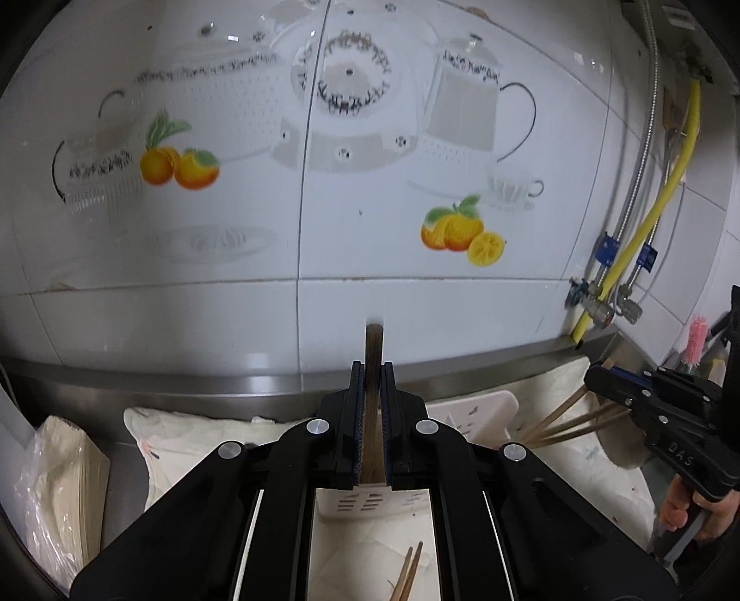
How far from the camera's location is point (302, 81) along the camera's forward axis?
0.469ft

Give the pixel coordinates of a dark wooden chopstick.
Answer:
[373, 352]

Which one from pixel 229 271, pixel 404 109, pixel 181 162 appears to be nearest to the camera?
pixel 181 162

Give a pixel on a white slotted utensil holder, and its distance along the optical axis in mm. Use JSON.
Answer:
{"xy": [481, 411], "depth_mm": 260}

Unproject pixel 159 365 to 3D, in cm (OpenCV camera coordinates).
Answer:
(-22.2, 7.0, 23.0)

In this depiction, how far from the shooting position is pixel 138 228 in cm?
15.9

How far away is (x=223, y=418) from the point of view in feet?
0.79

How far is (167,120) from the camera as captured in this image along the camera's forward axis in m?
0.13

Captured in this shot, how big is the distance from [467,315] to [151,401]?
0.36 metres

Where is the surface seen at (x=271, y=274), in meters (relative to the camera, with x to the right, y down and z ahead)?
(-0.081, -0.019, 0.217)

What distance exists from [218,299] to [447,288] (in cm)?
21.1

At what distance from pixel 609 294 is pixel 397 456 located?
506 mm

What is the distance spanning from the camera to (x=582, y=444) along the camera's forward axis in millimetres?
336

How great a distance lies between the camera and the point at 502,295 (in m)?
0.31

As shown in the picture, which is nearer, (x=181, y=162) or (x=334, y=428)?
(x=334, y=428)

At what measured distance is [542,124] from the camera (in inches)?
7.79

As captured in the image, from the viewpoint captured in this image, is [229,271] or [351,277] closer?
[229,271]

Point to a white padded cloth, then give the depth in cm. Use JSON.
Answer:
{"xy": [198, 434], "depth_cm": 22.4}

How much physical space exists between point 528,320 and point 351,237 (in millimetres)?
274

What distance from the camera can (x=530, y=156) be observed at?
0.21 metres
